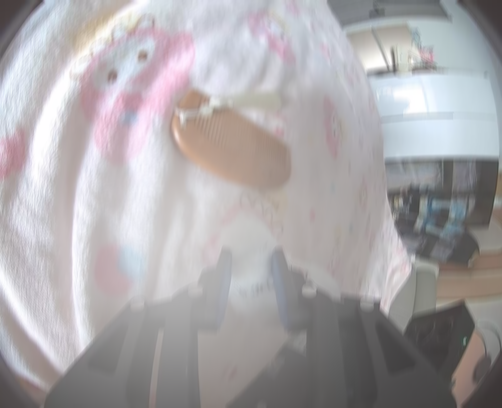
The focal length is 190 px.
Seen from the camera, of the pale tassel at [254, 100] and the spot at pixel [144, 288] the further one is the pale tassel at [254, 100].
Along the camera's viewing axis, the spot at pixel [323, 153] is 22.7 cm out.
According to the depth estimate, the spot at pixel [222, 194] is 12.4 cm from the camera.
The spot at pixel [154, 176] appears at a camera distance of 8.8 cm.
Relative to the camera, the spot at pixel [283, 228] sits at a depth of 17.2 cm.
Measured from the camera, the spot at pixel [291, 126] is 17.2 cm away.
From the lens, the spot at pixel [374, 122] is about 63.3 cm away.
